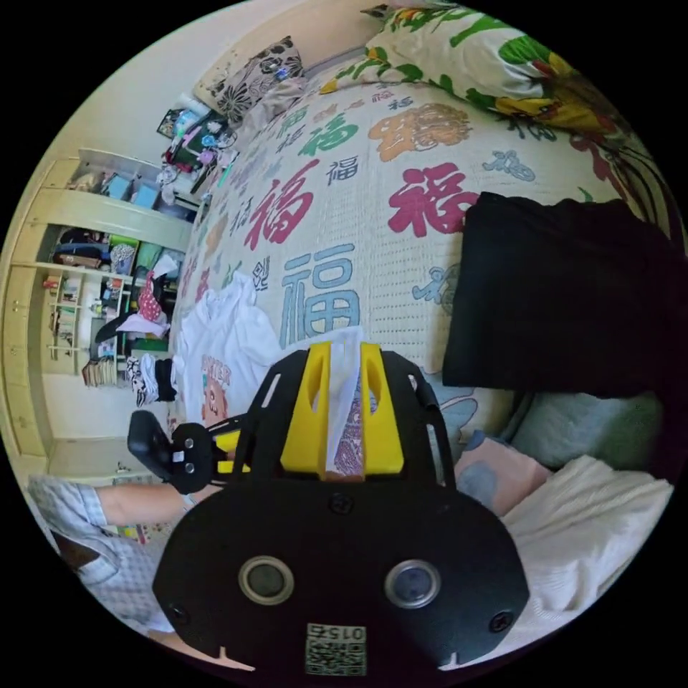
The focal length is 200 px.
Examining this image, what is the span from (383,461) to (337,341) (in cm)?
20.2

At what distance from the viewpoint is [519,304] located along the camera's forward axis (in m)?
0.125

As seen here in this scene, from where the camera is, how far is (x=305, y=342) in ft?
0.917

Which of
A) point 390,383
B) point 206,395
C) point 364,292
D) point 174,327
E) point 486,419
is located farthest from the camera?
point 174,327

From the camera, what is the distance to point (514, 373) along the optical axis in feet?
0.413

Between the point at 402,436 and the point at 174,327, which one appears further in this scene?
the point at 174,327

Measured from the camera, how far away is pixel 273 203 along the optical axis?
0.361 m

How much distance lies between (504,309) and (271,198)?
0.495 metres

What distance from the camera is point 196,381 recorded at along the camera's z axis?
550mm

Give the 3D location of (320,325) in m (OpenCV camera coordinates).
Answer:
(-0.034, -0.035, 0.270)

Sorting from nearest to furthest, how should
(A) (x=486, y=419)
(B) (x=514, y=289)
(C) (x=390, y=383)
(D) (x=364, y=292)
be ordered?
(C) (x=390, y=383)
(B) (x=514, y=289)
(A) (x=486, y=419)
(D) (x=364, y=292)

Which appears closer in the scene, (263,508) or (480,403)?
(263,508)

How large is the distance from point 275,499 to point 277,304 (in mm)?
315

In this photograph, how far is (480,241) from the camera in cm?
14.7

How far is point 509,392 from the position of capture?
15.5 cm

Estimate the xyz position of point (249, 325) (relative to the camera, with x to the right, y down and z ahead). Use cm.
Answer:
(-18.7, -5.1, 36.6)

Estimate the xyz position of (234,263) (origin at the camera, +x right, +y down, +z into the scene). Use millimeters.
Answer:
(-271, -214, 425)

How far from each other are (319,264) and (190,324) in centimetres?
62.4

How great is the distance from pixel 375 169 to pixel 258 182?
41.3 centimetres

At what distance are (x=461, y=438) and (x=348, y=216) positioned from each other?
31.7 cm

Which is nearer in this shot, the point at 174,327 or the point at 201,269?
the point at 201,269

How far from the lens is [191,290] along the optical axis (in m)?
0.641

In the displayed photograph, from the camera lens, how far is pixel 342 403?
0.251 metres
